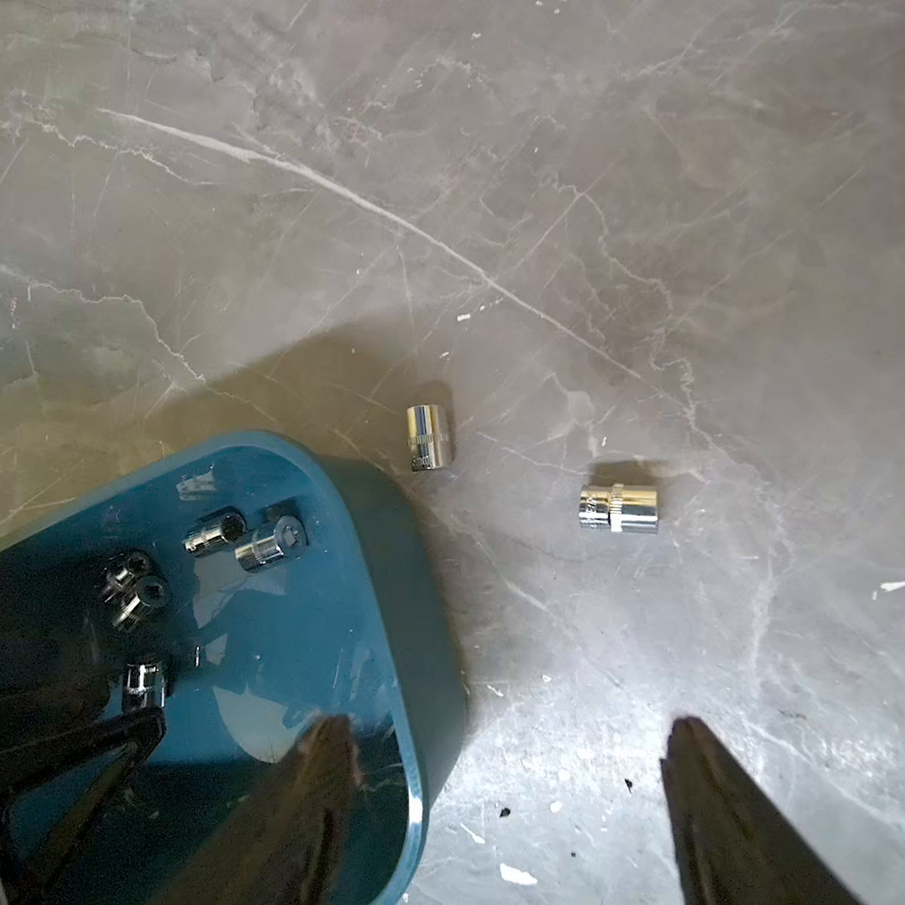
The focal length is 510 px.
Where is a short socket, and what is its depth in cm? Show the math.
Position in the image: (431, 444)
Endpoints: (426, 405), (432, 469)
Size in the image = sqrt((432 - 426)**2 + (469 - 405)**2) = 64 px
Actual size ~ 2.6 cm
Distance = focal length * actual size / size in the image = 510 * 2.6 / 64 = 20.7 cm
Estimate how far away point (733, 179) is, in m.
0.192
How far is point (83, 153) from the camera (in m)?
0.307
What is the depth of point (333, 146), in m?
0.250
